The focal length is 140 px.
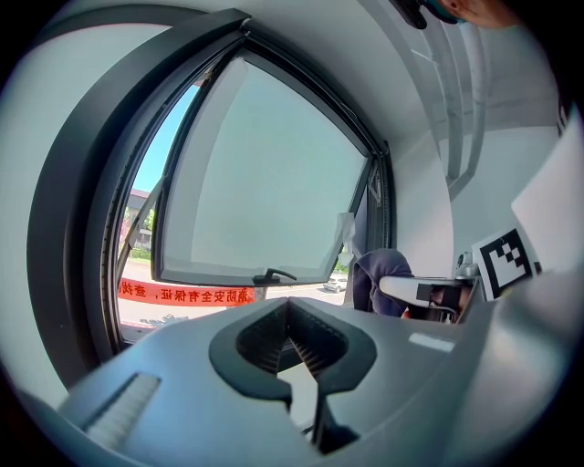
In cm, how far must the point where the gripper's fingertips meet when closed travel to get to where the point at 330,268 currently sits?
70.7

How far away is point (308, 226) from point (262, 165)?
32.6 cm

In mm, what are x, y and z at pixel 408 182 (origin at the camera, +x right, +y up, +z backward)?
(589, 246, -544)

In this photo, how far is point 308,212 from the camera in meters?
0.60

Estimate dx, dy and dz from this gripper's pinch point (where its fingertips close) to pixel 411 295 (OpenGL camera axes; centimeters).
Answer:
(13.7, -2.4, -1.6)

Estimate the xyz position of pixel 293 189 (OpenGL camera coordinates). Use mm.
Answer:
(11, 167, -525)

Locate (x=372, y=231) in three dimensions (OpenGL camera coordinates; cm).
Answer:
(42.1, 0.4, -64.5)

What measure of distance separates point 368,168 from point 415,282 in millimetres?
759

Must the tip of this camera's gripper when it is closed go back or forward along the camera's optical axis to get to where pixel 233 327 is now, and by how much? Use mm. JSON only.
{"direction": "back", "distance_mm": 49}

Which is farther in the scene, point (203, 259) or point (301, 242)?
point (301, 242)

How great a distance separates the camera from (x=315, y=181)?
57.0 centimetres

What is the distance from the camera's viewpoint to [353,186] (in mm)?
714

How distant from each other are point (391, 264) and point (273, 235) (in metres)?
0.42

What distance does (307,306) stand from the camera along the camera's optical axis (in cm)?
8.7

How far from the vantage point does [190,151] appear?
302 mm

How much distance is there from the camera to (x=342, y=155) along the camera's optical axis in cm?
61.1

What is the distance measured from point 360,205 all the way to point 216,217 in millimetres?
728

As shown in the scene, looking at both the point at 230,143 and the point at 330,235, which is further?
the point at 330,235

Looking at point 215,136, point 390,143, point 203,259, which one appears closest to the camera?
point 215,136

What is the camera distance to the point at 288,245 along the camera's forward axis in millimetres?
591

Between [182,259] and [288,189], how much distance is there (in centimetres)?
45.0

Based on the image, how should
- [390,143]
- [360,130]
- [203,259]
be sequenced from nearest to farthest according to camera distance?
[203,259], [360,130], [390,143]

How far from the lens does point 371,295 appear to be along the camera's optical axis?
0.18 m

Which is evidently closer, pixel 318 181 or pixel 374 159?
pixel 318 181

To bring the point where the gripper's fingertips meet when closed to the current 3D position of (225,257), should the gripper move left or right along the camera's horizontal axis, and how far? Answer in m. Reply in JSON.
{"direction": "left", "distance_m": 0.236}

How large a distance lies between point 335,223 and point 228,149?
1.936 feet

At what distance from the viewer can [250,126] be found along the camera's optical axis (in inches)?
14.51
